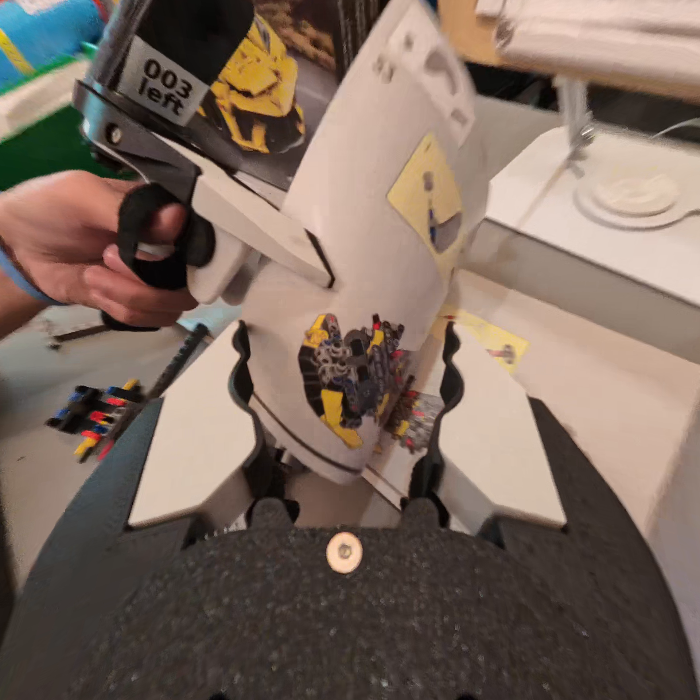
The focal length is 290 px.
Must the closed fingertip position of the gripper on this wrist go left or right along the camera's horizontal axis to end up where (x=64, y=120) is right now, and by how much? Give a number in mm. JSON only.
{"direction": "left", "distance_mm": 356}

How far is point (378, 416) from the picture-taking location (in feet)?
0.545

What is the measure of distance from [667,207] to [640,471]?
225 millimetres

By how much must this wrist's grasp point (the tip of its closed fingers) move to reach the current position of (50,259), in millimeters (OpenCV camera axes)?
(-178, -39, 23)

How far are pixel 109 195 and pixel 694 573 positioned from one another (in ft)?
1.152

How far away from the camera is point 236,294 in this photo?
0.168m

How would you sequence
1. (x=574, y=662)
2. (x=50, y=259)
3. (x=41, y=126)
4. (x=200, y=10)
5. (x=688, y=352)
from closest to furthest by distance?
(x=574, y=662) < (x=200, y=10) < (x=50, y=259) < (x=688, y=352) < (x=41, y=126)

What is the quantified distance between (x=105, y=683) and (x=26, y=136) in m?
0.564

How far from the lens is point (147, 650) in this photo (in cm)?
4.0

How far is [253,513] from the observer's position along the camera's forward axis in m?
0.060

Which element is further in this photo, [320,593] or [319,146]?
[319,146]

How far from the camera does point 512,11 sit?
179 mm

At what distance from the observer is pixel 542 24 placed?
16.5 cm

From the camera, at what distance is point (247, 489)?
2.73 inches

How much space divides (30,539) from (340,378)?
28.4 cm

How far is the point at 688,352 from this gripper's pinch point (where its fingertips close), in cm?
23.7

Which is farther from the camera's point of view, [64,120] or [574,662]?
[64,120]

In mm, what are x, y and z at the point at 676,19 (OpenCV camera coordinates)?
(154, -156, 139)

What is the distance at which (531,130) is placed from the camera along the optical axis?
341mm

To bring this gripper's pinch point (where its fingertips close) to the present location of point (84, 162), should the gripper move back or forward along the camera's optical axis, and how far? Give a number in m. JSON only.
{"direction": "forward", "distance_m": 0.253}

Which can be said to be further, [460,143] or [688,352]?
[688,352]

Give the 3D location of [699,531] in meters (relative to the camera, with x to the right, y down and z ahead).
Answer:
(0.187, 0.097, 0.157)

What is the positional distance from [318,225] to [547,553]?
12.6cm

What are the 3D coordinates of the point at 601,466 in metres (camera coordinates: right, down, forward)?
(0.151, 0.070, 0.177)

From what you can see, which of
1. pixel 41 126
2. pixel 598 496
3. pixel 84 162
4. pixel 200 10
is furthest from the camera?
pixel 84 162

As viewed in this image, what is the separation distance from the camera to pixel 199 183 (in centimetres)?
11.6

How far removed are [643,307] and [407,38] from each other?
0.791 feet
